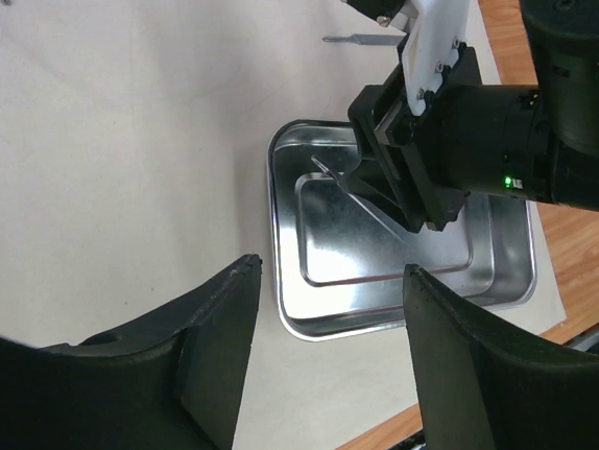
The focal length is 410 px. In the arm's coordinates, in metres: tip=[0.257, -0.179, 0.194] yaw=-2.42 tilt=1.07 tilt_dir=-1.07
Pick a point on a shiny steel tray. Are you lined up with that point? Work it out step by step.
Shiny steel tray: at (342, 253)
Going straight down, the gripper lands at: (249, 273)
Offset right in the image ≈ 0.077 m
Offset up in the image ≈ 0.018 m
Image right, in the arm's axes = (cos(yaw), sin(yaw)) = (cos(-2.42), sin(-2.42)) = (-0.751, -0.661)
Image up, in the arm's axes = (-sin(yaw), cos(yaw)) = (0.661, -0.751)
Move = offset right · image right + offset up · image up = 0.077 · (-0.751, -0.661) + 0.018 · (0.661, -0.751) = (-0.046, -0.064) m
New position = tip + move = (0.257, -0.179) + (-0.046, -0.064) = (0.211, -0.243) m
Distance to move = √((-0.046)² + (-0.064)²) = 0.079 m
Lined up (within 0.02 m)? 0.079 ≥ 0.02, so no
